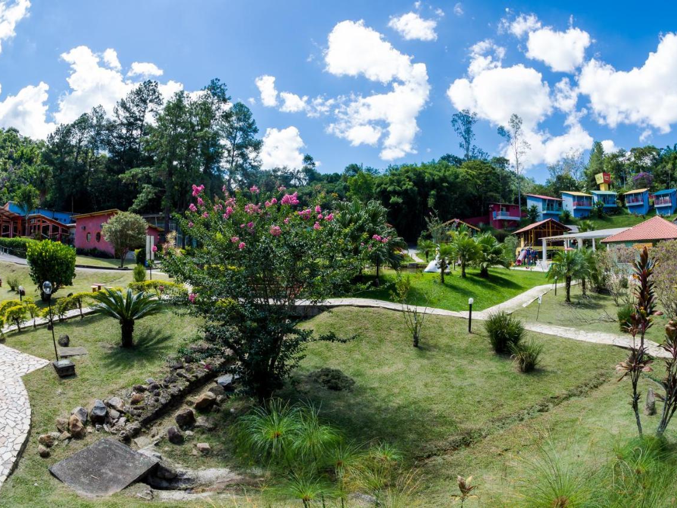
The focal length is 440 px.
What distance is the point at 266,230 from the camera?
8121mm

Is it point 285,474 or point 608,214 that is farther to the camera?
point 608,214

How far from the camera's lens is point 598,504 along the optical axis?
3.44 m

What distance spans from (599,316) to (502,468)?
11330 mm

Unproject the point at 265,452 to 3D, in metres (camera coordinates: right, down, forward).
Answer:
(-0.98, 2.69, 6.05)

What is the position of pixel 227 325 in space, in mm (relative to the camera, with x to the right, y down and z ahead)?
(-2008, 1291, 8069)

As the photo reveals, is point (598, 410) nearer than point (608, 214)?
Yes

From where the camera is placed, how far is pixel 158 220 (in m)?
43.2

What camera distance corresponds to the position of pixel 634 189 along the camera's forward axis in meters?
61.5

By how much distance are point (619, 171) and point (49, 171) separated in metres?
78.8

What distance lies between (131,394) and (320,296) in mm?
4077

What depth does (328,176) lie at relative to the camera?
241 ft

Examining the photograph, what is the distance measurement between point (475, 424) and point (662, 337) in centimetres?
790

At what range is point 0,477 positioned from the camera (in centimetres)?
573

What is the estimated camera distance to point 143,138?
36.7 metres

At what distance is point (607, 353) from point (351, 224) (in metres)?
9.09

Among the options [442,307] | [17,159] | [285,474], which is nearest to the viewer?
[285,474]

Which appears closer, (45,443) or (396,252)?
(45,443)

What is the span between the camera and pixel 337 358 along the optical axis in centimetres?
1104

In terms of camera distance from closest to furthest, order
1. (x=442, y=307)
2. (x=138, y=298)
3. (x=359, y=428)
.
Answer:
1. (x=359, y=428)
2. (x=138, y=298)
3. (x=442, y=307)

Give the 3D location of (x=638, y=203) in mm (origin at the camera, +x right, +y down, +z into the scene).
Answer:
(37966, -6400, 55188)

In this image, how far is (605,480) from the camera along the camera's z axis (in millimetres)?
4195

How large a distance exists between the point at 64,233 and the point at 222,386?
36.0m
